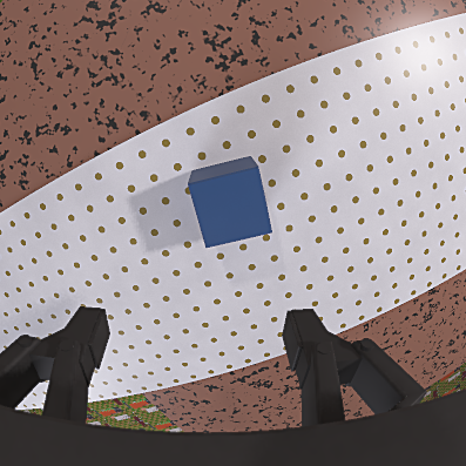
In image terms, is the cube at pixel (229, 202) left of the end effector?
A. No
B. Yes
A
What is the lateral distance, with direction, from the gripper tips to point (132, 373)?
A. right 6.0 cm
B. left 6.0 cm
B
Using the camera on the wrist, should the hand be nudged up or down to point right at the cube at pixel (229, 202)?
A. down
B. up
B
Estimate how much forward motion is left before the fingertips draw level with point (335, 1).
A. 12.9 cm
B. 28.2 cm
A
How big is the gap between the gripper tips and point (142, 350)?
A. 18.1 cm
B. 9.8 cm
A
